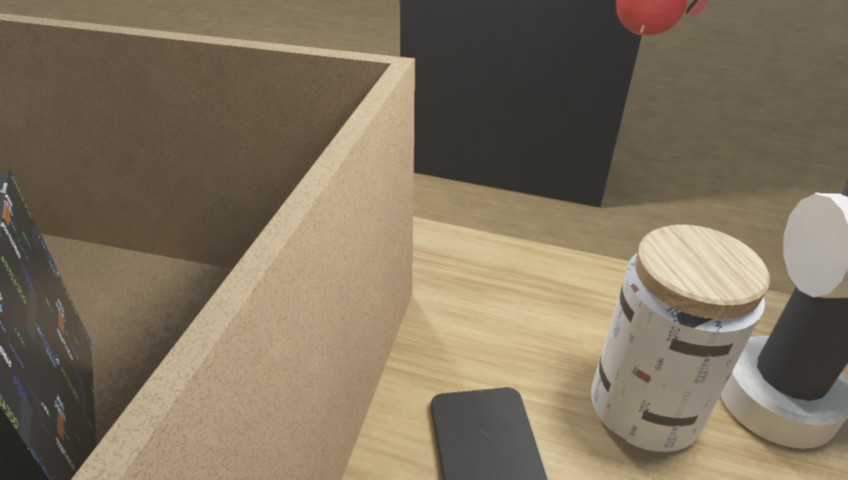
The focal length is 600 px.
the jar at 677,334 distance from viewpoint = 34.9 centimeters
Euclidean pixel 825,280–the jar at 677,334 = 9.3 centimeters
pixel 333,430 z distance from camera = 36.0 centimeters
